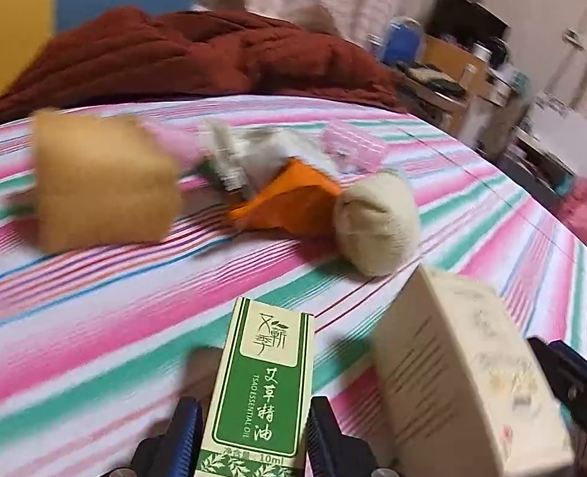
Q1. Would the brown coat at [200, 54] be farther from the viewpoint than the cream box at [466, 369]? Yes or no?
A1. yes

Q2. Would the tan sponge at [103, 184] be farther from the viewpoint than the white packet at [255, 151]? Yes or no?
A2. no

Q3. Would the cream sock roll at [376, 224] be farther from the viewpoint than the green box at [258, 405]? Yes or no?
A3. yes

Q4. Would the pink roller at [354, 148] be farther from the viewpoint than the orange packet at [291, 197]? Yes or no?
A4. yes

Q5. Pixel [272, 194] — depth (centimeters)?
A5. ~19.2 cm

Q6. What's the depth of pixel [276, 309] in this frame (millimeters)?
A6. ~135 mm

